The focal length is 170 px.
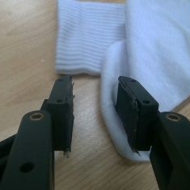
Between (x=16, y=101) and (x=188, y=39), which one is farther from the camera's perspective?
(x=188, y=39)

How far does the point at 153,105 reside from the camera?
7.5 centimetres

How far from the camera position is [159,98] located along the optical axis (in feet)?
0.346

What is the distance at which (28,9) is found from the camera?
144mm

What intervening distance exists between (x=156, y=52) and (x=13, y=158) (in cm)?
10.3

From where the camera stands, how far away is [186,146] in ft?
0.197

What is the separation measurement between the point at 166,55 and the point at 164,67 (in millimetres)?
12

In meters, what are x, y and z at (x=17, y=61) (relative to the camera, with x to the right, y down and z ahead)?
(-0.057, -0.025, 0.124)

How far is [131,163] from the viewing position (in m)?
0.105

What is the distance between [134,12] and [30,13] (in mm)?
86

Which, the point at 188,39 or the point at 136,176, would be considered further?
the point at 188,39

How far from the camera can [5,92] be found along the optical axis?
11.4cm

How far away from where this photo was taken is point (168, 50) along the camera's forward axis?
126 mm

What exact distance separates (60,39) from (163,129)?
0.303ft

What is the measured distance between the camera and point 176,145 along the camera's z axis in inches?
2.37

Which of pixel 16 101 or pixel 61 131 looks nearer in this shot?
pixel 61 131

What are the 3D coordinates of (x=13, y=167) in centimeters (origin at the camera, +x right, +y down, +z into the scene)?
(-2.4, 2.1, 4.8)
